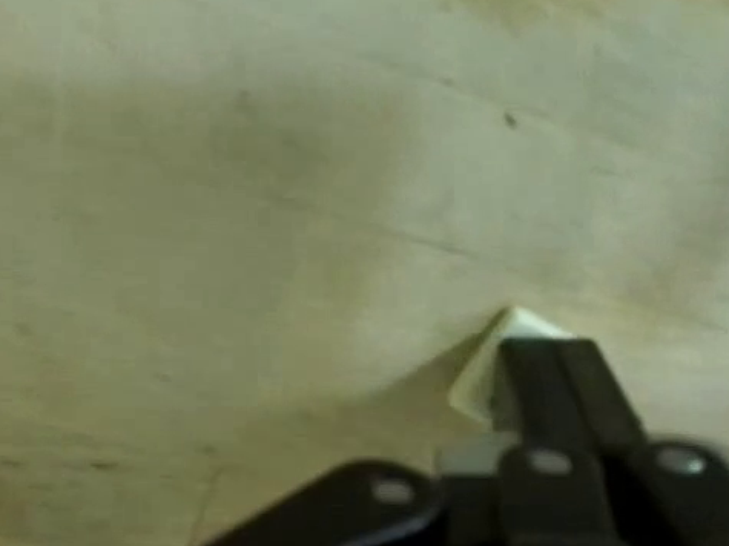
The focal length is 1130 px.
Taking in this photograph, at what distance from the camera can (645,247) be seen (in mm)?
169

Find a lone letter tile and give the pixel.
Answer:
[481,376]

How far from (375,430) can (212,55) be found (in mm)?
65

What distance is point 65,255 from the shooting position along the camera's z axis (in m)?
0.161

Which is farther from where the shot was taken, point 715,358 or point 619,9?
point 715,358

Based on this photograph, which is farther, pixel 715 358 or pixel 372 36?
pixel 715 358

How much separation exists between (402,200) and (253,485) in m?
0.055

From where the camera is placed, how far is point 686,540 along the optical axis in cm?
11.2

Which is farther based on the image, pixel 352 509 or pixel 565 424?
pixel 565 424

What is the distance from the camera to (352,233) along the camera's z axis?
16.4cm

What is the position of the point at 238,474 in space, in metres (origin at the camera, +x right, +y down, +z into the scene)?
(-0.020, 0.033, 0.181)

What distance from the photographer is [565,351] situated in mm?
161

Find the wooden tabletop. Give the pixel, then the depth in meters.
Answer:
(149,387), 0.172 meters

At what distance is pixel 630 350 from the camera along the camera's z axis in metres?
0.177

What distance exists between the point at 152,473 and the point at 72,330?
0.028 metres

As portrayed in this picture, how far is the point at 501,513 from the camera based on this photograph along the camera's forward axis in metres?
0.117

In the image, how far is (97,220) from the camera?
159mm

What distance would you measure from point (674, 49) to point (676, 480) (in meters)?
0.063

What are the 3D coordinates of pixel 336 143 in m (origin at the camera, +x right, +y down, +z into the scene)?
(-0.004, -0.018, 0.157)
